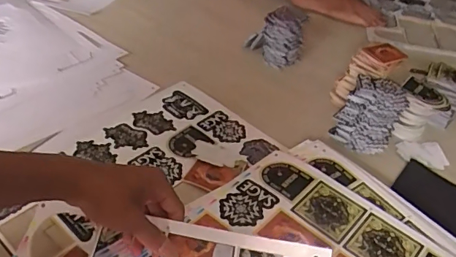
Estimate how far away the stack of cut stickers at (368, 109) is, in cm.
71.8
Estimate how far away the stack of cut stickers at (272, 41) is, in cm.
89.9
